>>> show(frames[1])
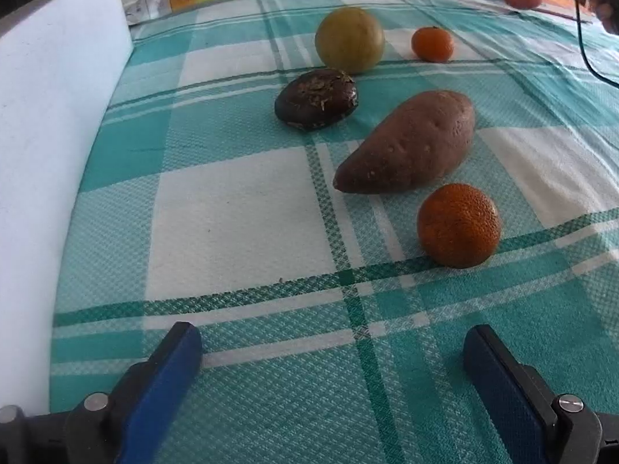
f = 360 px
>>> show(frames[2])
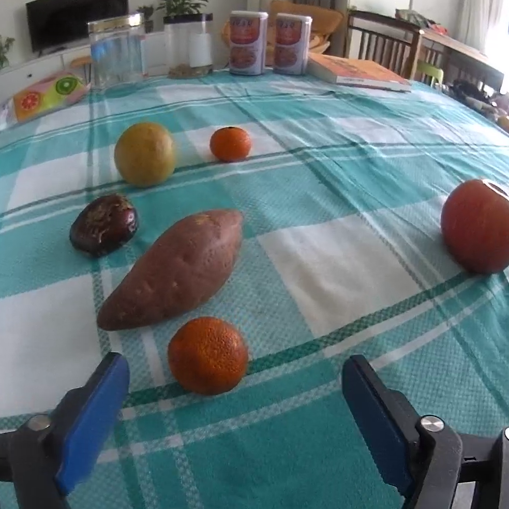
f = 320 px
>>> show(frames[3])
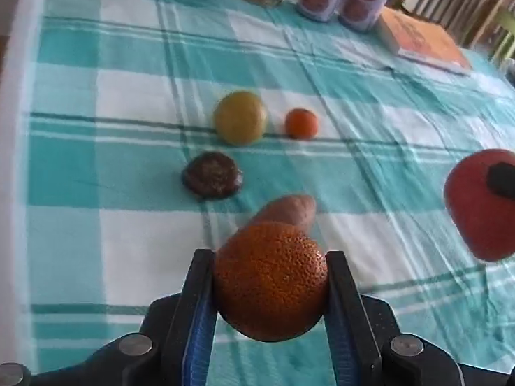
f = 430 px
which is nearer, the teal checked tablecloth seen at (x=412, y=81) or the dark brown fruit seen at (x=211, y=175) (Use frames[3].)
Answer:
the dark brown fruit
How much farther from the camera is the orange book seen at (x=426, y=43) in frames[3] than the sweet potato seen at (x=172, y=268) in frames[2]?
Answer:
62.4 centimetres
